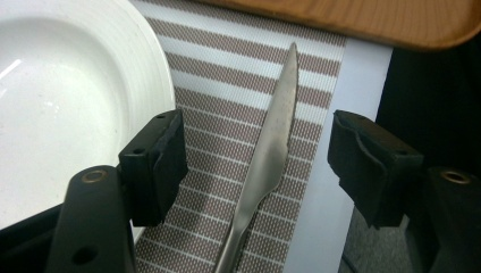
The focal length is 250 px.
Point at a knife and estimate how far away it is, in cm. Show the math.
Pixel: (267, 154)
Edges: (252, 157), (283, 167)
Size in the image = sqrt((283 - 252)^2 + (167 - 157)^2) = 33 px
Physical size ≈ 2.1 cm
Depth = focal length * physical size / size in the image = 250 * 2.1 / 33 = 15.9 cm
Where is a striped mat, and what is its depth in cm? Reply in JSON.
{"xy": [238, 80], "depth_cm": 17.0}
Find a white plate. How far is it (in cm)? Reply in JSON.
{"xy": [61, 96], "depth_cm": 17.2}
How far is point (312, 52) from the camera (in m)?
0.168
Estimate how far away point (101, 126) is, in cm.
16.6
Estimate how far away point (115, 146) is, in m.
0.162
